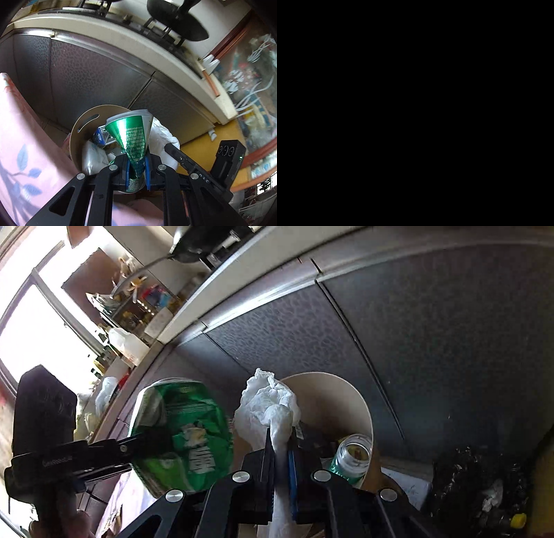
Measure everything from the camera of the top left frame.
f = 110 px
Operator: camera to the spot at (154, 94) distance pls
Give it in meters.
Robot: 0.333 m.
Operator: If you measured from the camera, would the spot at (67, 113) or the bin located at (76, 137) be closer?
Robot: The bin located at (76, 137), I think.
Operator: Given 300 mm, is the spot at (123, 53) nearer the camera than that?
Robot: Yes
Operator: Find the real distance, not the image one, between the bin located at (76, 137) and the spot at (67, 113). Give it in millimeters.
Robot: Straight line: 373 mm.
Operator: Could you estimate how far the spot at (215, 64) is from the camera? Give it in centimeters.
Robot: It's roughly 43.0 cm from the lens.
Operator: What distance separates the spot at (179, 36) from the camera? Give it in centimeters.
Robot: Around 36.2 cm.
